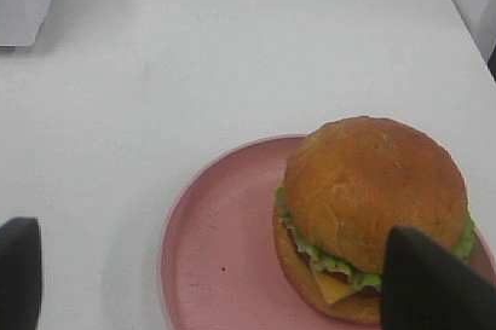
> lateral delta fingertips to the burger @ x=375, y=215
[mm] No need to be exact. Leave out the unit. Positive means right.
84
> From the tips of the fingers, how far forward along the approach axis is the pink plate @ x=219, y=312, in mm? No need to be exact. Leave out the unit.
194
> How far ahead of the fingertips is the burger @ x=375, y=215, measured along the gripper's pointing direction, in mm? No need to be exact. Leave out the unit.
169
